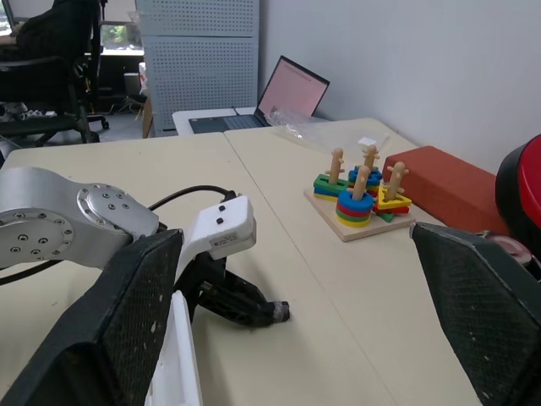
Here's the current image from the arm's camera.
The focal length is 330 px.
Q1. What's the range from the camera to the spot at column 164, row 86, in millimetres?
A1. Roughly 1356 millimetres from the viewpoint.

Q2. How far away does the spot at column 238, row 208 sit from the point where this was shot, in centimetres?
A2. 28.2 centimetres or so.

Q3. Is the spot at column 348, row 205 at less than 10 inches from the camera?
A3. no

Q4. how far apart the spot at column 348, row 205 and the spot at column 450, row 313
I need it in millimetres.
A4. Estimated: 376 millimetres.

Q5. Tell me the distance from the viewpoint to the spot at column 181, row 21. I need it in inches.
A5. 49.4 inches.

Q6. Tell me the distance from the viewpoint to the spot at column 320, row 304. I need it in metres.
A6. 0.361 metres, roughly.

